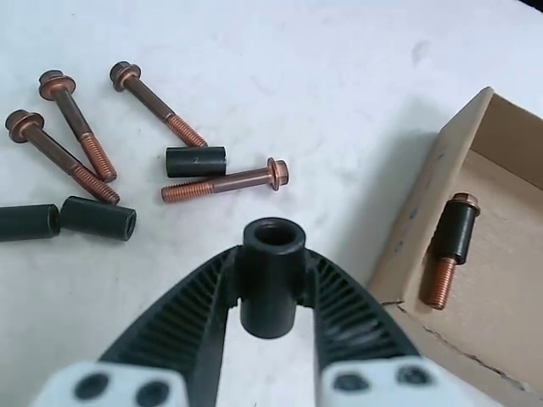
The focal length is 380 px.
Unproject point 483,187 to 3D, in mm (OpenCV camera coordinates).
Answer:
(135, -11, 257)

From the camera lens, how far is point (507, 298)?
0.231 m

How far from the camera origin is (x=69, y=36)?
0.245 metres

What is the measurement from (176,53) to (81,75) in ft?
0.196

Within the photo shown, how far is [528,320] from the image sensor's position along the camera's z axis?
228 millimetres

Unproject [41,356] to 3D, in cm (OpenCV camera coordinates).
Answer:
(-11.0, 7.0, 17.6)

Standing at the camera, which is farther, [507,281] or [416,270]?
[507,281]

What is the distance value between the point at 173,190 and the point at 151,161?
2.6 cm

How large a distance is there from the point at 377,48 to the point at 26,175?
24.5 centimetres

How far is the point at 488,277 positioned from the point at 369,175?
95 millimetres

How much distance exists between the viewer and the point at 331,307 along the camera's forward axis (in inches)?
3.95

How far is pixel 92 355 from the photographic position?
180 mm

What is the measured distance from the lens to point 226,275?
0.385ft

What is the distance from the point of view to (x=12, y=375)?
0.170 m

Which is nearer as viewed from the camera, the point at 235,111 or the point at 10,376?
the point at 10,376

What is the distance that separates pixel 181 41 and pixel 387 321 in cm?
23.3

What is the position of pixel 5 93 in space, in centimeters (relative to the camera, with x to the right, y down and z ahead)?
(-16.0, -6.4, 22.2)

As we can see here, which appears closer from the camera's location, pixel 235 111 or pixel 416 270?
pixel 416 270

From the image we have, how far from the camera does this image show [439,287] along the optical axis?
0.702ft

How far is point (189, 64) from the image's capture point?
25.2cm

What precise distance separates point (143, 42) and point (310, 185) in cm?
14.4
